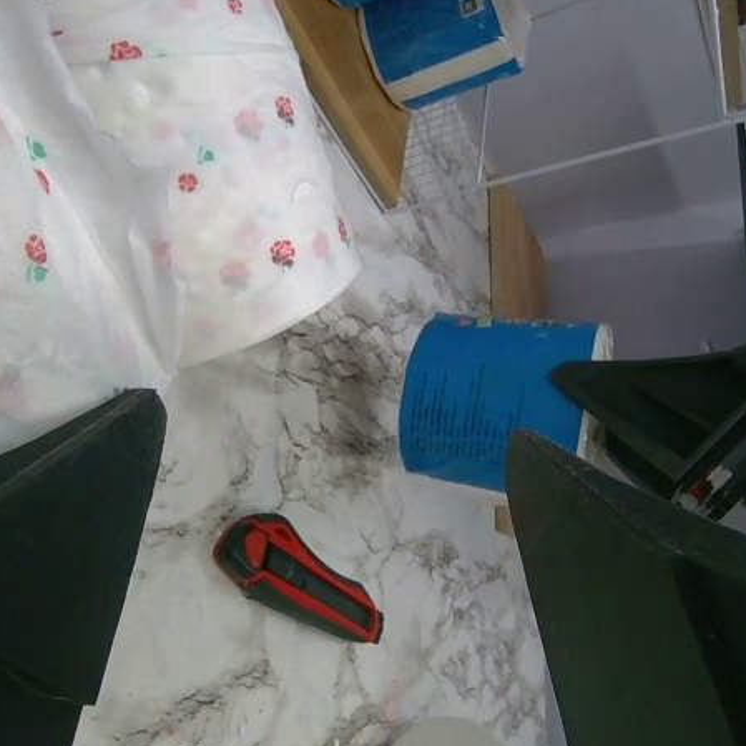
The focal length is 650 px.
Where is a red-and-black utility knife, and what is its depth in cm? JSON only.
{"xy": [260, 550], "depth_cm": 31.4}
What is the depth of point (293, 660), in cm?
35.3
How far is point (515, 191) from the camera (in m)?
0.92
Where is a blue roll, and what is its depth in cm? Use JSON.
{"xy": [477, 373], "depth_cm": 36.1}
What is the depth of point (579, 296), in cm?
96.4
